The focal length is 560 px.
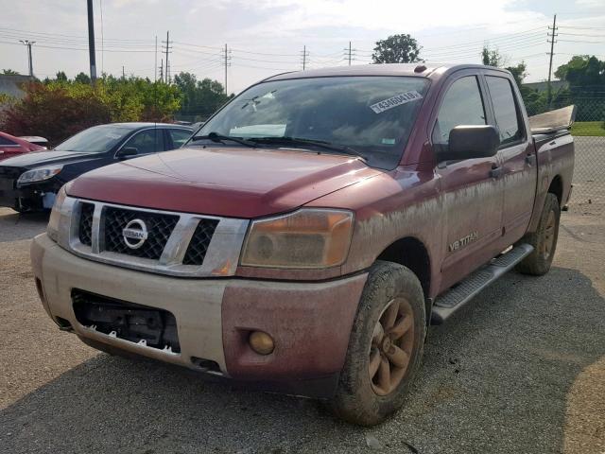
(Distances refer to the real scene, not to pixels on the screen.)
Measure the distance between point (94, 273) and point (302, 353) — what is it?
3.40 feet

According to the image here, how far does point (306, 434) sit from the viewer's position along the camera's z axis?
8.88 feet

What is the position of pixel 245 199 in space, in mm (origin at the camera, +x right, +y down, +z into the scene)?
(-240, -117, 2355)

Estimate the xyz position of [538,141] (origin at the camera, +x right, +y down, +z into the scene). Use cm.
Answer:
(209, -76, 497)

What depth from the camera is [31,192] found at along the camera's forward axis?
796cm

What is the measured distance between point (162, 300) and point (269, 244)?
0.52m

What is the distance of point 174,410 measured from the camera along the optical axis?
2.92 m

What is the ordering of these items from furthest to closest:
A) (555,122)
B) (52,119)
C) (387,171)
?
1. (52,119)
2. (555,122)
3. (387,171)

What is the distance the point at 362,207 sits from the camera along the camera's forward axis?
8.12 ft

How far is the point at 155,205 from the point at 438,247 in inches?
62.5

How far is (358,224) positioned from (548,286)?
3.63m

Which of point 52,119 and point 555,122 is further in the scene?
point 52,119

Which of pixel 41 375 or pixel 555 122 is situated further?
pixel 555 122

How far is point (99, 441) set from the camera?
2623mm

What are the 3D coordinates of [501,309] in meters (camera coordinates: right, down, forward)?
(1.64, 0.68, 4.61)

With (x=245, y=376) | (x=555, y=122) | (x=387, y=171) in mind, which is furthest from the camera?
(x=555, y=122)

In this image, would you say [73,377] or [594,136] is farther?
[594,136]

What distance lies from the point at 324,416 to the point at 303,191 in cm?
120

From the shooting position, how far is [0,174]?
27.0 feet

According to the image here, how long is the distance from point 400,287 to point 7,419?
207 cm

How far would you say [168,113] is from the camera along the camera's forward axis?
2303cm

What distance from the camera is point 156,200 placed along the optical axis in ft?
8.17

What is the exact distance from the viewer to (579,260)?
6336 mm
